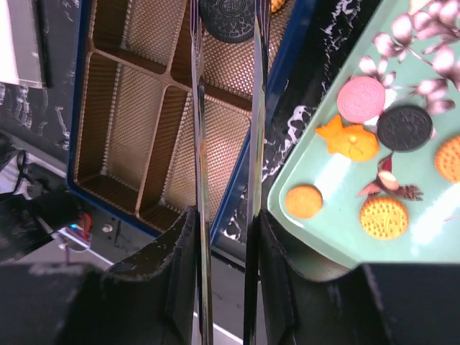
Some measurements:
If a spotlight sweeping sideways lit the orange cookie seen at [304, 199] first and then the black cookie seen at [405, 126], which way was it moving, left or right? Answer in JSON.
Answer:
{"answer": "right"}
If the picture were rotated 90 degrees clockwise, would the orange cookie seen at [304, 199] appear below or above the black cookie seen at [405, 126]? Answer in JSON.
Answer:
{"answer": "above"}
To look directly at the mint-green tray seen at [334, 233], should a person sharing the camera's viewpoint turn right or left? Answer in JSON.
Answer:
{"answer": "right"}
